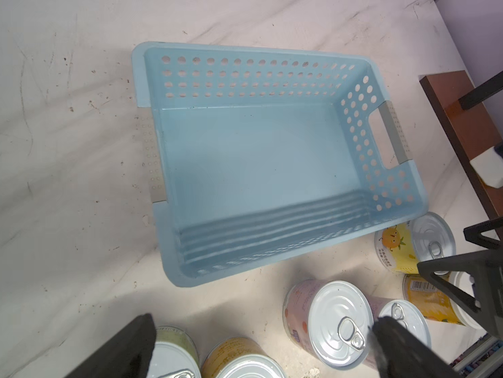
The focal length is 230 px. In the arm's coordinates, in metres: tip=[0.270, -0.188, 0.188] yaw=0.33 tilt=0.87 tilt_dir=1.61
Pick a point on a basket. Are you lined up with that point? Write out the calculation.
Basket: at (257, 75)
Where the gripper would land if lowered straight down: (216, 305)
Gap right in the image ≈ 0.025 m
Gap up in the image ≈ 0.245 m
Image right, in the arm's axes = (cos(yaw), sin(yaw)) = (cos(0.33), sin(0.33)) = (0.946, 0.324)
Image up, in the arm's axes = (-sin(yaw), cos(yaw)) = (-0.324, 0.946)
Move = gap right * image right + gap up * image up = 0.025 * (0.946, 0.324) + 0.245 * (-0.324, 0.946) = (-0.056, 0.240) m
Target = tip + move = (0.270, -0.188) + (-0.056, 0.240) = (0.214, 0.052) m
Length of the move = sqrt((-0.056)^2 + 0.240^2) = 0.246 m
Lined up (within 0.02 m)? 0.246 >= 0.02, so no
